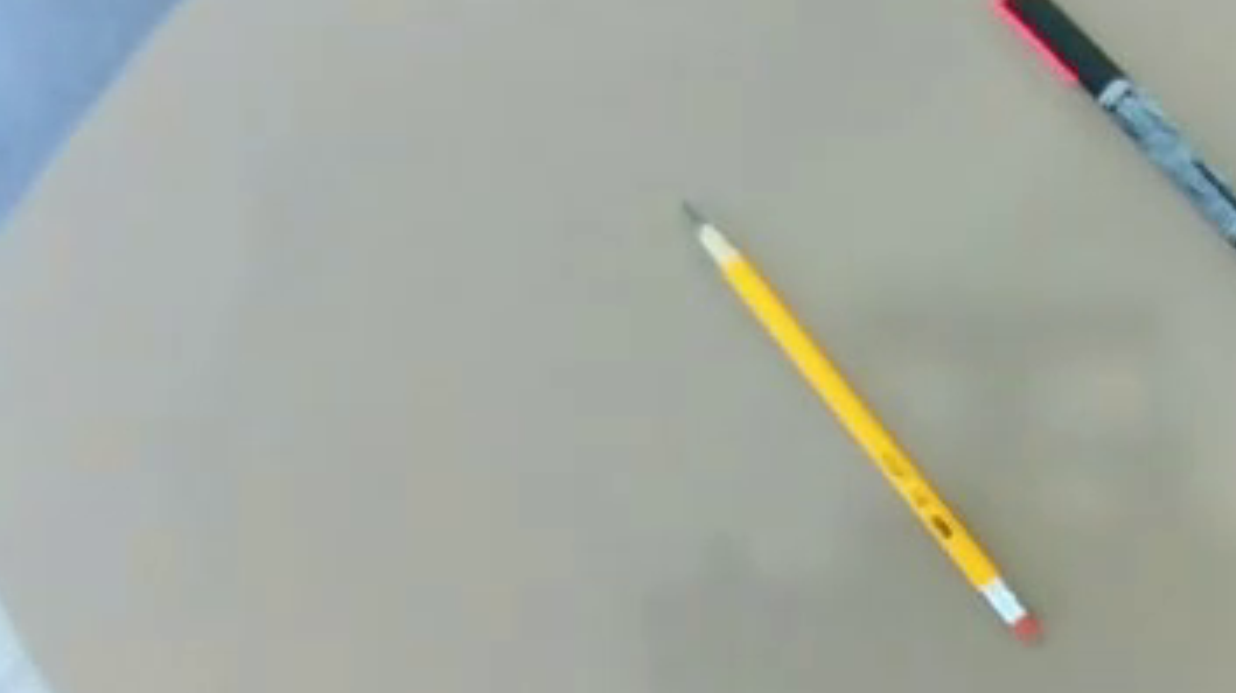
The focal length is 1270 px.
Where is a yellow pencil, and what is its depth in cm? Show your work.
Location: (908, 484)
Edge pixels: (684, 204), (1034, 637)
Apparent size = √((1034 - 684)² + (637 - 204)²) = 557 px
Real size ≈ 16.5 cm
Depth = focal length · real size / apparent size = 1270 · 16.5 / 557 = 37.6 cm
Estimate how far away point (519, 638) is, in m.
0.396
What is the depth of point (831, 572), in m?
0.370
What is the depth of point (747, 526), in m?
0.376
